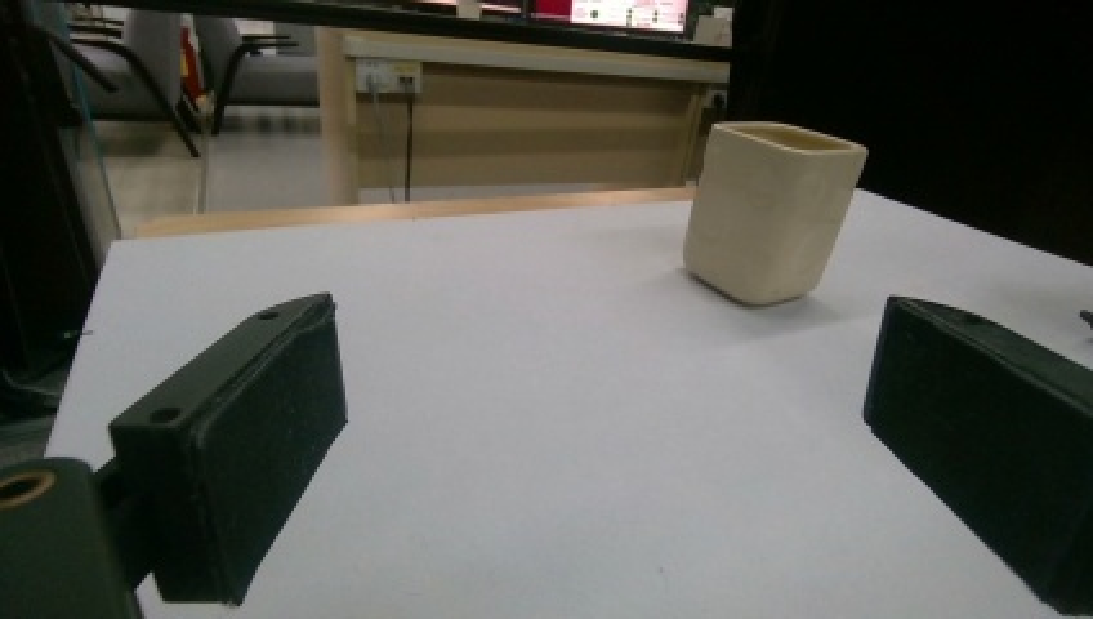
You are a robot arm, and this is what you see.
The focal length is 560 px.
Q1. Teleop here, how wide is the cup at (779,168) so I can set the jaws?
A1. 9.8 cm

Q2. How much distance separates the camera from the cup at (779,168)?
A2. 33.6 cm

